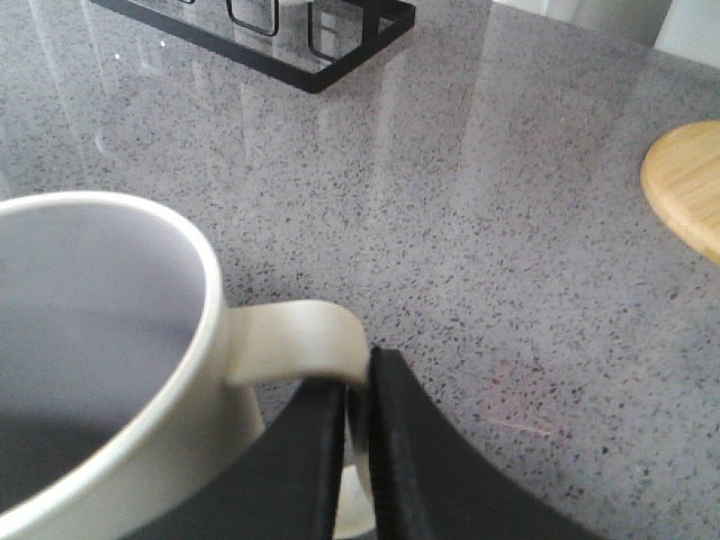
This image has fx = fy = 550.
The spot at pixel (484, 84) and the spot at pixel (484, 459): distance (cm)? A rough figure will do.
Approximately 34 centimetres.
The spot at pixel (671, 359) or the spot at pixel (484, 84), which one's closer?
the spot at pixel (671, 359)
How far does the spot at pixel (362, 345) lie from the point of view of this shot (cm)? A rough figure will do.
It's roughly 12 centimetres from the lens.
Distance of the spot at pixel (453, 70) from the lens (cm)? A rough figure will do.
That's 39 centimetres.
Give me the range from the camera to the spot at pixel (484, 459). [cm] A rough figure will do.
The camera is 8 centimetres from the spot at pixel (484, 459).
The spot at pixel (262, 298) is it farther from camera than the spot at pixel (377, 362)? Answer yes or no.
yes
